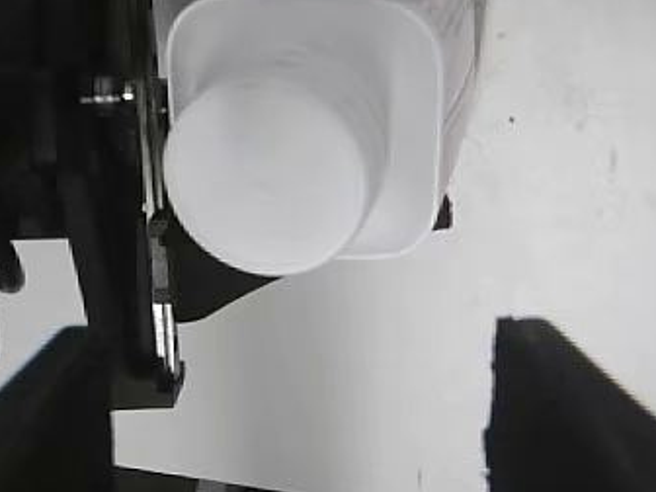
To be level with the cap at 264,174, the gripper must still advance 5.4 centimetres.
